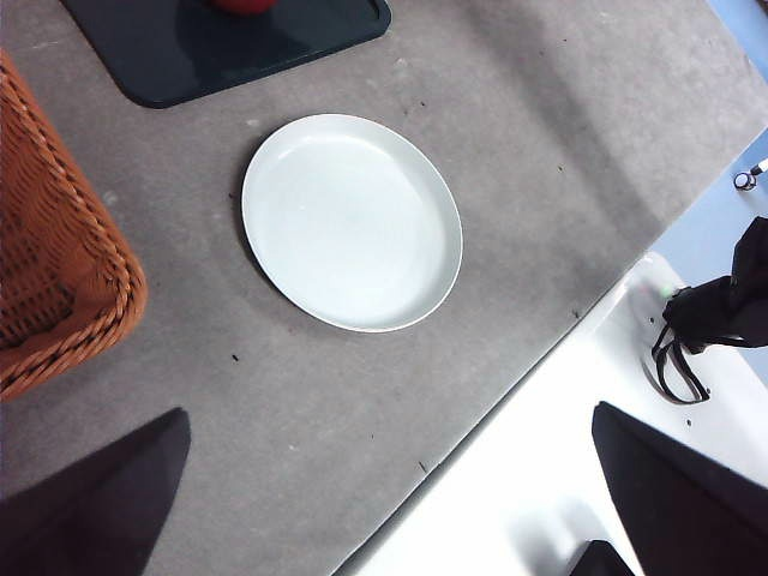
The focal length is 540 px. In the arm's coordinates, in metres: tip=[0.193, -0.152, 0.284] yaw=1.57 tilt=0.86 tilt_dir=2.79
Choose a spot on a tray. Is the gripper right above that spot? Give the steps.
Tray: pixel (181, 54)
Spot straight below the gripper: (239, 500)
Offset right in the picture ≈ -0.084 m
Offset up in the picture ≈ 0.320 m
Picture right, in the arm's axes = (cos(yaw), sin(yaw)) = (cos(1.57), sin(1.57)) = (0.001, 1.000)
Picture up, in the arm's axes = (-sin(yaw), cos(yaw)) = (-1.000, 0.001)
Move = offset right * picture right + offset up * picture up = -0.084 * (0.001, 1.000) + 0.320 * (-1.000, 0.001) = (-0.320, -0.084) m
Target = tip + move = (0.193, -0.152) + (-0.320, -0.084) = (-0.127, -0.236) m
Length of the move = sqrt((-0.320)^2 + (-0.084)^2) = 0.331 m
Lined up (within 0.02 m)? 0.331 >= 0.02, so no
